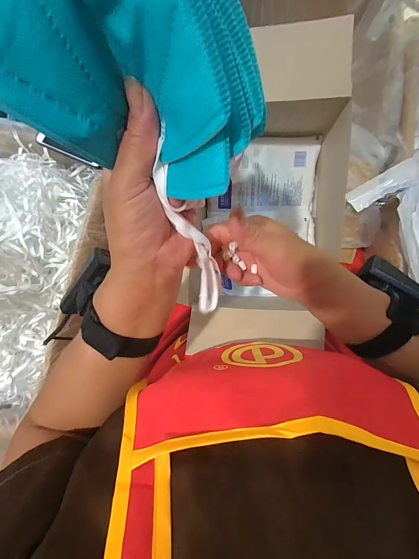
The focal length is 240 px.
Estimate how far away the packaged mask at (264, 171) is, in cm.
41.3
